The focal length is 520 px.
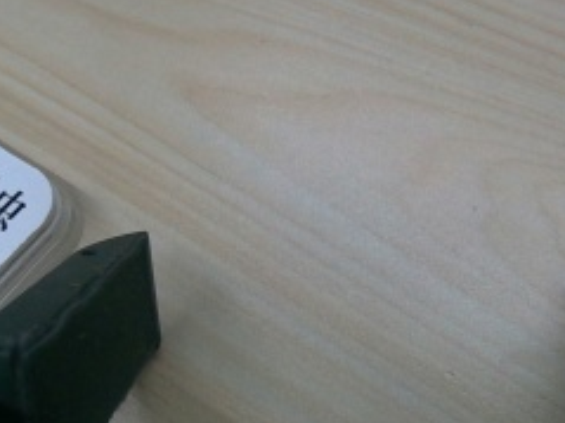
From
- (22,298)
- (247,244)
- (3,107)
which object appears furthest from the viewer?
(3,107)

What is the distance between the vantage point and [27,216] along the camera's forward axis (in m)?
0.102

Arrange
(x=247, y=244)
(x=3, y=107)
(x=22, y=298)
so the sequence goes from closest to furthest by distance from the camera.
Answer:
(x=22, y=298), (x=247, y=244), (x=3, y=107)

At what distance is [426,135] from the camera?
4.63 inches

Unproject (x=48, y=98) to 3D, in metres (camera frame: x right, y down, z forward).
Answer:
(-0.058, -0.028, 0.135)

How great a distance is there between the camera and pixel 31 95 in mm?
136

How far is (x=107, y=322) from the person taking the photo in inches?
2.84

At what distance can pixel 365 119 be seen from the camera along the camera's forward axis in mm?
122

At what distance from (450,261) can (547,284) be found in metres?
0.020

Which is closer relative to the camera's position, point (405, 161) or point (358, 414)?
point (358, 414)

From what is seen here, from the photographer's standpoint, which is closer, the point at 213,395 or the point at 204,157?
the point at 213,395

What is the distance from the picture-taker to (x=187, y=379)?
9.7cm

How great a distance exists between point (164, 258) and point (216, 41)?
0.063 meters

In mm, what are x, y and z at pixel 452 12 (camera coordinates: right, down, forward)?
(47, -54, 137)

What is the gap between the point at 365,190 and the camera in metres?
0.112

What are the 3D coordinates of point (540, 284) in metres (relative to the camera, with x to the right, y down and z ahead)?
(0.052, 0.015, 0.097)

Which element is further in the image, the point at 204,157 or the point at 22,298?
the point at 204,157

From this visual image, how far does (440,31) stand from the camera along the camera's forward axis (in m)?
0.134

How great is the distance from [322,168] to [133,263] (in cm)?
5.2

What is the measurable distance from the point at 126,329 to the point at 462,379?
0.059 metres

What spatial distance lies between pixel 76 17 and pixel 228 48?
45mm

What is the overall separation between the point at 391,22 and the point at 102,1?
81 millimetres

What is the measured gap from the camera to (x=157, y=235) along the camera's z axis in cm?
11.3
